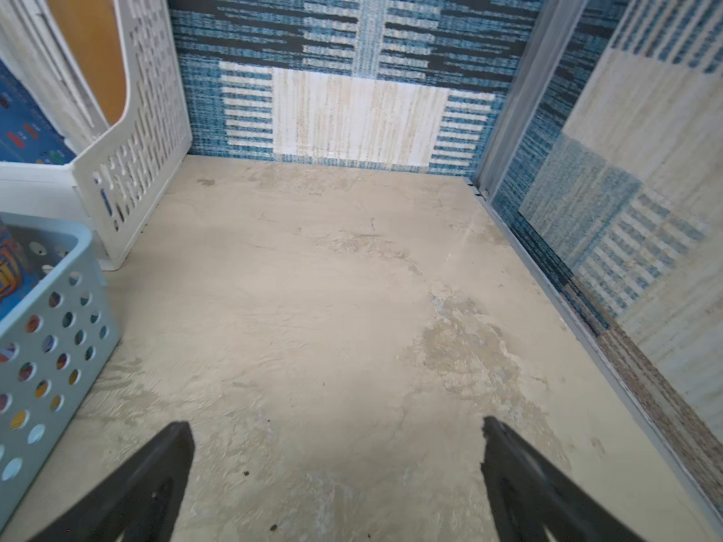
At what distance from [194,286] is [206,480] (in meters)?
0.147

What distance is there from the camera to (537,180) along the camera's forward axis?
0.450 meters

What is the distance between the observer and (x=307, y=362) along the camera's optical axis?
0.227 m

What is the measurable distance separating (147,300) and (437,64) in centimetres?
45.4

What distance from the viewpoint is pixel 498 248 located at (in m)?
0.377

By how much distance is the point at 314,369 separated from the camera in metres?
0.224

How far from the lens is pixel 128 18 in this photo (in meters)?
0.260

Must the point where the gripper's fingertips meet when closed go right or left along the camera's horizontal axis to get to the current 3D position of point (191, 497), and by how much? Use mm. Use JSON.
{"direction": "left", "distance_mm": 85}

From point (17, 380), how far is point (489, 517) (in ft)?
0.834

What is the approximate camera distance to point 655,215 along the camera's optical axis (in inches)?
12.17

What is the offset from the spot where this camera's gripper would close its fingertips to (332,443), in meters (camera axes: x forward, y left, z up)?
(0.097, 0.011, -0.051)

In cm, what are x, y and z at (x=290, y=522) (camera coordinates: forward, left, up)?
(16.0, 3.8, -12.5)

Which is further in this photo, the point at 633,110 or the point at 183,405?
the point at 633,110

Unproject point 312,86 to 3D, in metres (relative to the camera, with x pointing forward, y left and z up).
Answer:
(0.430, 0.072, 0.246)

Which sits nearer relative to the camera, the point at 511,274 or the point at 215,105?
the point at 511,274

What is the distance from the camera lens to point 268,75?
16.27 inches

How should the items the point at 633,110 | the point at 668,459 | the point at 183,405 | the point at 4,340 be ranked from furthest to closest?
1. the point at 633,110
2. the point at 668,459
3. the point at 183,405
4. the point at 4,340

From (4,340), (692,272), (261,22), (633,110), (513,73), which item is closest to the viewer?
(4,340)

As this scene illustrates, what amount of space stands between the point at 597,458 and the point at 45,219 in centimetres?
38.0

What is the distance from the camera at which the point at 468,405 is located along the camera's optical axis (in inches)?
8.98

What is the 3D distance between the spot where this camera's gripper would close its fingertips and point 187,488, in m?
0.126

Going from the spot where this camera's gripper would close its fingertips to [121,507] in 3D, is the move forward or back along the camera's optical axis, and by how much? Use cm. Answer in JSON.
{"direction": "back", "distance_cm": 3.2}

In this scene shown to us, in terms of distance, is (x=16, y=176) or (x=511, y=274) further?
(x=511, y=274)

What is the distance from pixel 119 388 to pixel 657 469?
1.189 feet

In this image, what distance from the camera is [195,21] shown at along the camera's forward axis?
1.200 ft

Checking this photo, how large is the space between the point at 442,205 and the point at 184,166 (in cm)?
35.3

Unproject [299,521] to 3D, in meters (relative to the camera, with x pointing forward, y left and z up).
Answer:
(0.162, 0.034, -0.125)
